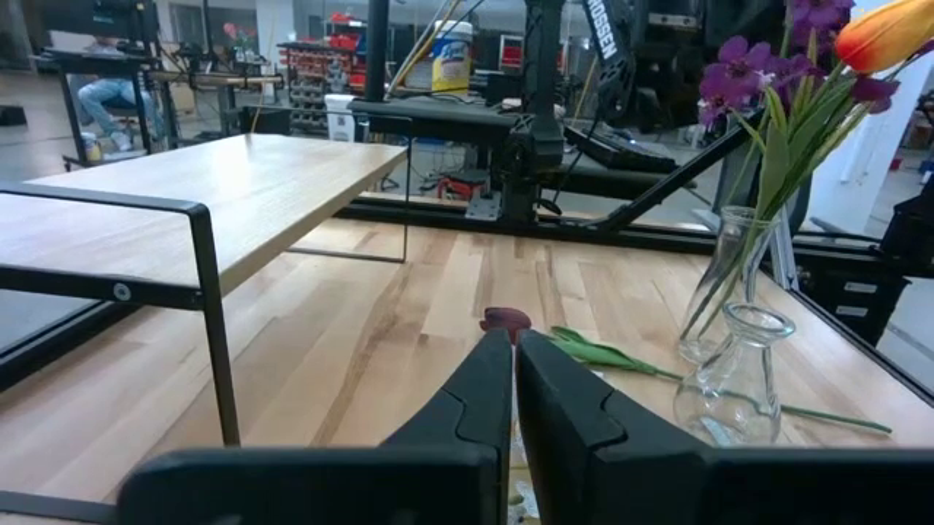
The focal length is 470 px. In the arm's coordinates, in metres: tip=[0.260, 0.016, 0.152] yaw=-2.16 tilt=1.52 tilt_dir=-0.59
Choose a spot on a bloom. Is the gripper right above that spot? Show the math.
Bloom: pixel (880, 38)
Going straight down, the gripper lands: below the picture
Offset right in the picture: about 0.209 m
Offset up in the picture: about 0.198 m
Picture right, in the arm's axes = (cos(yaw), sin(yaw)) = (cos(-2.16), sin(-2.16)) = (-0.556, -0.831)
Picture up, in the arm's axes = (-sin(yaw), cos(yaw)) = (0.831, -0.556)
Move = offset right * picture right + offset up * picture up = 0.209 * (-0.556, -0.831) + 0.198 * (0.831, -0.556) = (0.048, -0.284) m
Target = tip + move = (0.260, 0.016) + (0.048, -0.284) = (0.308, -0.268) m
Distance to move = sqrt(0.048^2 + (-0.284)^2) = 0.288 m
Lined up (within 0.02 m)? 0.288 >= 0.02, so no
